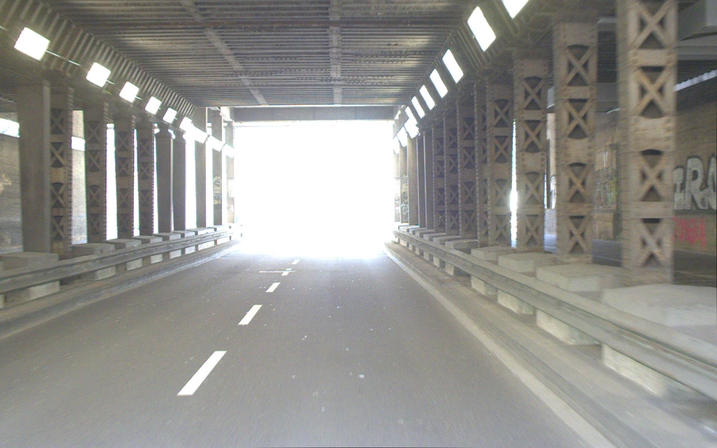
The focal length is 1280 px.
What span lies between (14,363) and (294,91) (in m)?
24.2

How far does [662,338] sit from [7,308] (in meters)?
10.8

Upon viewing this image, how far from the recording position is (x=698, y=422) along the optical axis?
7.83 meters

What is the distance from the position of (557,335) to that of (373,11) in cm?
928

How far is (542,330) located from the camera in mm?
13543

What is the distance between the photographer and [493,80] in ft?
80.0

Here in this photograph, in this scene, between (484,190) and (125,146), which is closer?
(484,190)

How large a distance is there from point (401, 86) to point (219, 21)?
42.2 feet

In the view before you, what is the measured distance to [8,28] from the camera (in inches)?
714

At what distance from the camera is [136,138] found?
30202mm

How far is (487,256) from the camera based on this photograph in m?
20.0

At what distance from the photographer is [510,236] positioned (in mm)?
21508

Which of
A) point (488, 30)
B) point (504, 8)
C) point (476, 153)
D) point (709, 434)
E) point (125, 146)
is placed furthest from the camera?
point (125, 146)

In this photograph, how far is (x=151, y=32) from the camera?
23.6 meters

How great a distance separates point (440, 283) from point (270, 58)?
690 centimetres

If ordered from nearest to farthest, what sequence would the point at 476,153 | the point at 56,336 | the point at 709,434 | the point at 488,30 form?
the point at 709,434 → the point at 56,336 → the point at 488,30 → the point at 476,153

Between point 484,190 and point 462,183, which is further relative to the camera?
point 462,183

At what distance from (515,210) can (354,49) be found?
6438mm

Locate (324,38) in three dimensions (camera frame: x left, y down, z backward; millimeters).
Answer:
(613, -3457, -24574)

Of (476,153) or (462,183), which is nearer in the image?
(476,153)

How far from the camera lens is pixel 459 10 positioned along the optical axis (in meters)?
20.9

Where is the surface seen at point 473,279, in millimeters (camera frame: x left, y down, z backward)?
(-2143, 1077, -23301)

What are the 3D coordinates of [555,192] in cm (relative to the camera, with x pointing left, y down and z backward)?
(-280, -38, -1798)
